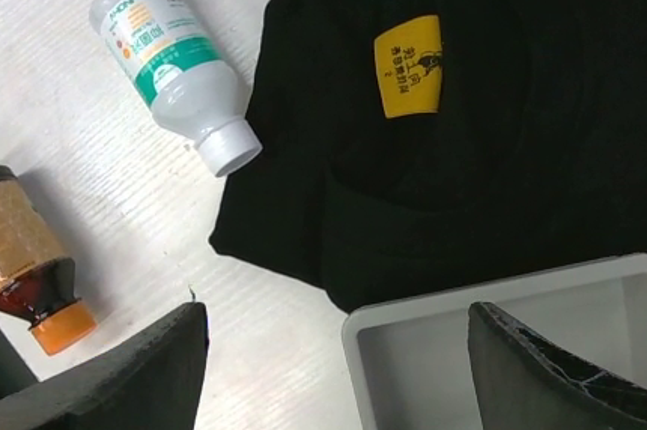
How far away is the yellow tag from the hand's fingertips? Answer in meters.

Around 0.16 metres.

Please report the left/right offset of the grey tray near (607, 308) from the gripper. Answer in meters.

Right 0.13 metres.

Can you confirm the orange cap lies to the right of the end effector? Write 1 for yes and 0 for no.

0

does the gripper need to shift left to line up with the bottle near (145, 23)
Write 1 for yes and 0 for no.

1

I need to center on the black cloth near (596, 5). Shift left or right?

Right.

